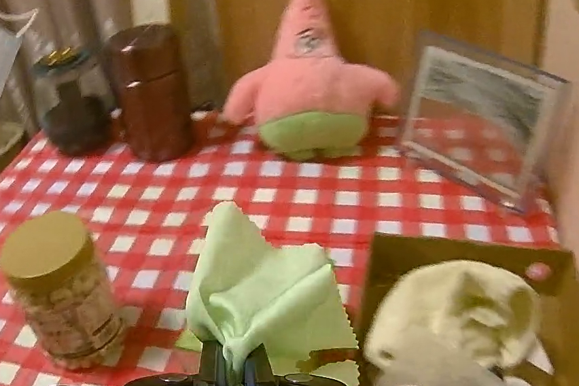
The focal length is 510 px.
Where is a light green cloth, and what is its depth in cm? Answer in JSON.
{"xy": [253, 292], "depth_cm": 14.9}
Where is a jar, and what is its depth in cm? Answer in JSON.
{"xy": [49, 261], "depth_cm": 43.3}
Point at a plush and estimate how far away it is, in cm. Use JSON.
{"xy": [310, 102], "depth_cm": 65.2}
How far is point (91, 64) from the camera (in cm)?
76.5
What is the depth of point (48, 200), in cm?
74.4
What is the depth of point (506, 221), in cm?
56.6
